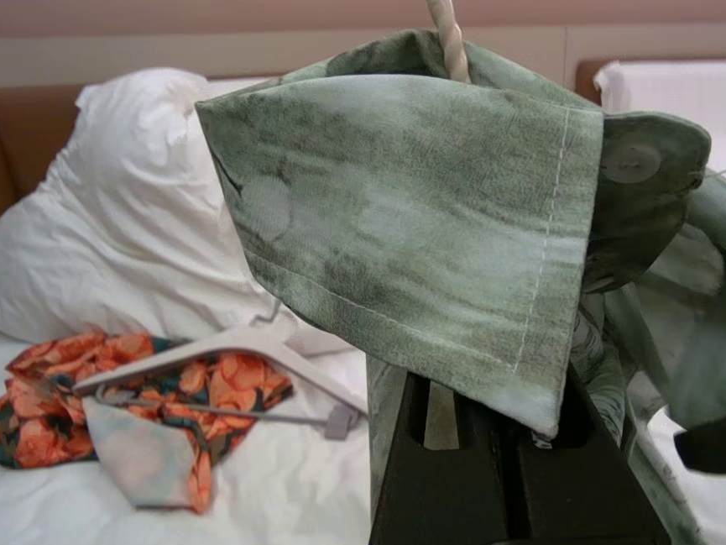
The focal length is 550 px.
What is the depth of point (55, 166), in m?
1.054
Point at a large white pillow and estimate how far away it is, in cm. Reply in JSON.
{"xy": [110, 254], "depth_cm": 92.7}
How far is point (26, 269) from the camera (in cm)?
96.1
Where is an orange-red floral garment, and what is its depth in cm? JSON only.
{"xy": [28, 431], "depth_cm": 67.0}
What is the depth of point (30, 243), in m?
0.973
